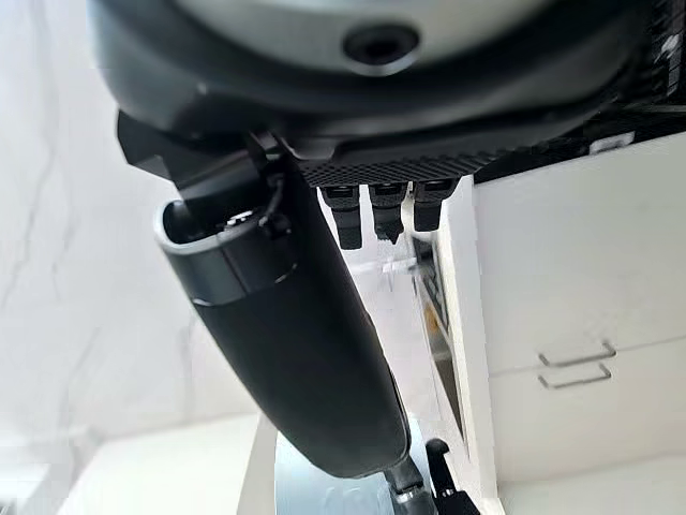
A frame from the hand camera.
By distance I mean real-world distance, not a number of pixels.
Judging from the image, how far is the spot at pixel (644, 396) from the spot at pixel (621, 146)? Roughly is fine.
54 cm.

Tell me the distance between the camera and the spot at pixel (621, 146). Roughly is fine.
48 cm.

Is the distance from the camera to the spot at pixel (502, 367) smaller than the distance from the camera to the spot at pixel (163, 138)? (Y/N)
N.

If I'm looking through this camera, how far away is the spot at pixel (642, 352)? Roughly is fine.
63 cm.

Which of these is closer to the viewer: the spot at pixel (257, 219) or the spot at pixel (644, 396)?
The spot at pixel (257, 219).

